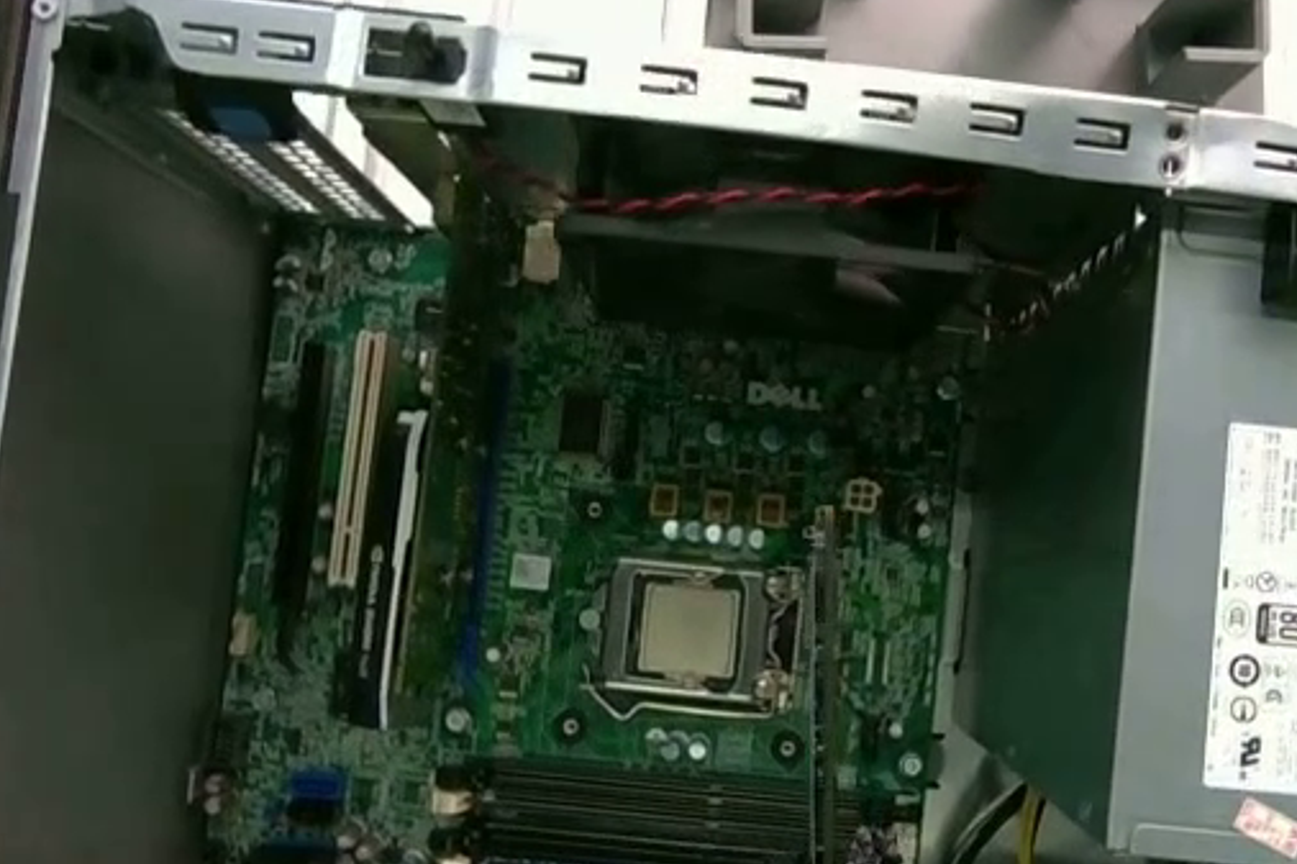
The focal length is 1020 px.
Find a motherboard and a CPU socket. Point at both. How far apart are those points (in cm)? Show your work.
Motherboard: pixel (521, 688), depth ≈ 35.0 cm
CPU socket: pixel (698, 639), depth ≈ 34.7 cm
Difference across the image ≈ 6.3 cm
Depth difference = 35.0 - 34.7 = 0.3 cm
Straight-line distance = sqrt(difference across the image^2 + depth difference^2) = sqrt(6.3^2 + 0.3^2) = 6.3 cm
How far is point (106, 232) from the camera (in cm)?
26.7
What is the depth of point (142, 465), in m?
0.293
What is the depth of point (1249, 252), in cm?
21.9
